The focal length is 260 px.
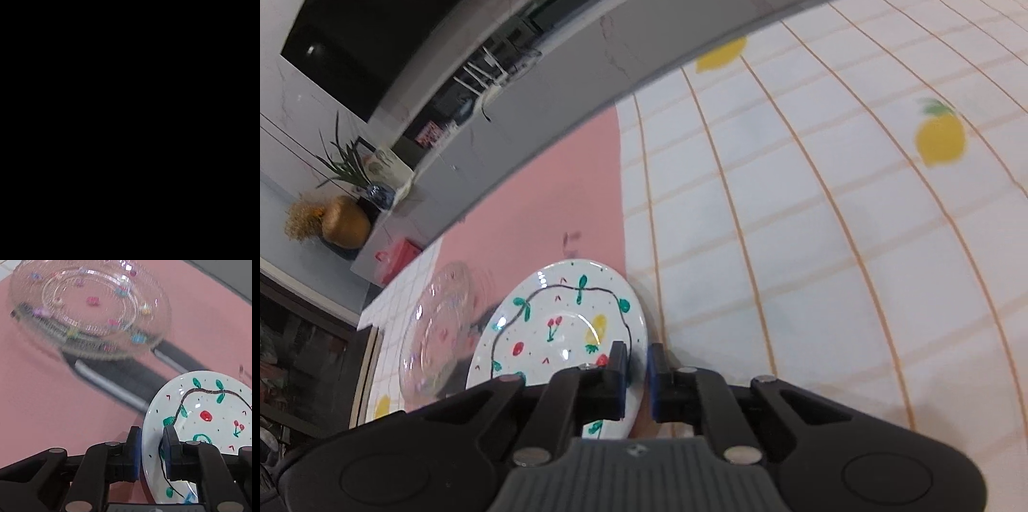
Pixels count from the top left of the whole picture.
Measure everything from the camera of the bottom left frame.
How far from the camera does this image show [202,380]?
0.656ft

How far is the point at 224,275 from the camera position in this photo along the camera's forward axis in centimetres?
117.6

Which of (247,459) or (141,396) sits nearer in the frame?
(247,459)

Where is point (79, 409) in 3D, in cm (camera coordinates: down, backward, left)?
(1.6, -17.1, 3.1)

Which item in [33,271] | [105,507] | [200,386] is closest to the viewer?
[105,507]

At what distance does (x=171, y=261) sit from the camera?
312 millimetres

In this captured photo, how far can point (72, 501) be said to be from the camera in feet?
0.214

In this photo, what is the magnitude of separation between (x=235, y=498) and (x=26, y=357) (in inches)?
6.33

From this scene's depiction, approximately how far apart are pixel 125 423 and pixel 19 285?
0.496 ft

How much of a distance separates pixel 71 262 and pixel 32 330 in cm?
9.9

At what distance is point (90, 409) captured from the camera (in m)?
0.174

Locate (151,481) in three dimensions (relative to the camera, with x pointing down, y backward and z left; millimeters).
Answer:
(58, -149, -14)

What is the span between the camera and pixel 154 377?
0.672 feet

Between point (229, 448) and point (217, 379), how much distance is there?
58 mm

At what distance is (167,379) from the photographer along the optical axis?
20.8cm

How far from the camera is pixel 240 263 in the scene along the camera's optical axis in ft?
3.585
